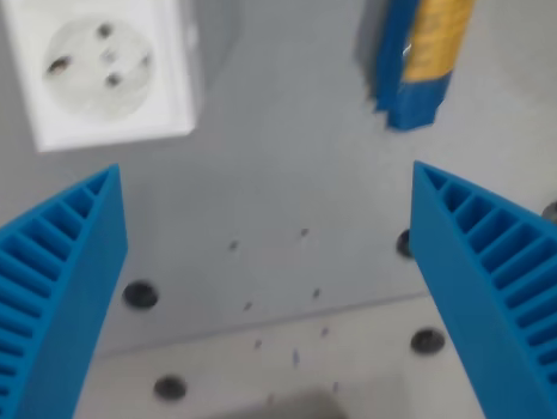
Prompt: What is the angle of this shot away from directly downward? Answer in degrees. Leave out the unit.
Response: 28

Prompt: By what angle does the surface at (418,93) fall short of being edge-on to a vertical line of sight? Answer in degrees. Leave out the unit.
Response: 65

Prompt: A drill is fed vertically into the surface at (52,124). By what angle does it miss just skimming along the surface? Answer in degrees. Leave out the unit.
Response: 87

